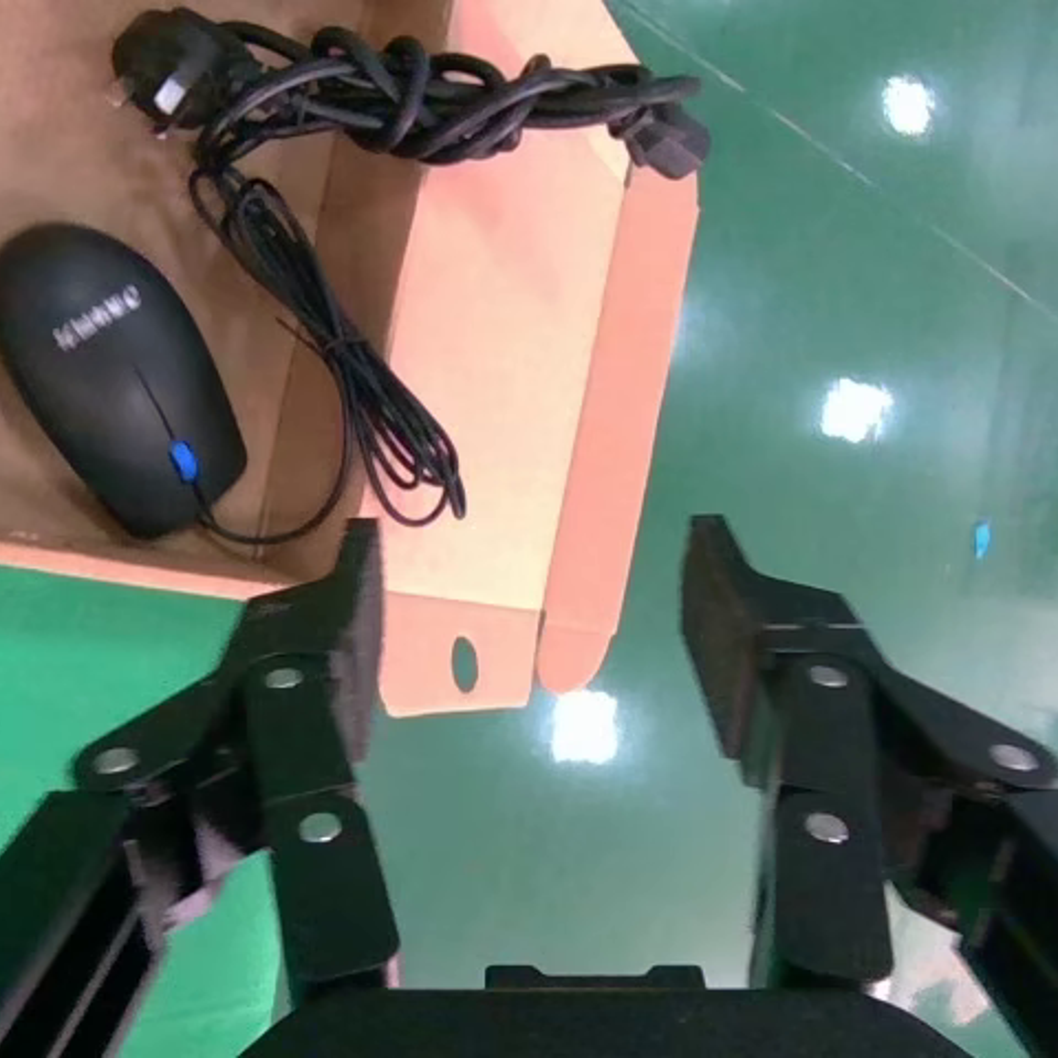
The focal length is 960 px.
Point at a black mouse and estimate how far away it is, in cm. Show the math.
Location: (102, 347)
Edges: (26, 231), (204, 507)
Span in the image = √((204 − 26)² + (507 − 231)²) = 328 px
Real span ≈ 10.4 cm
Depth = focal length × real span / span in the image = 960 × 10.4 / 328 = 30.4 cm
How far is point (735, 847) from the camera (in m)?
0.605
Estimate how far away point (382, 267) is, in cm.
35.2
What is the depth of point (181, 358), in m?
0.323
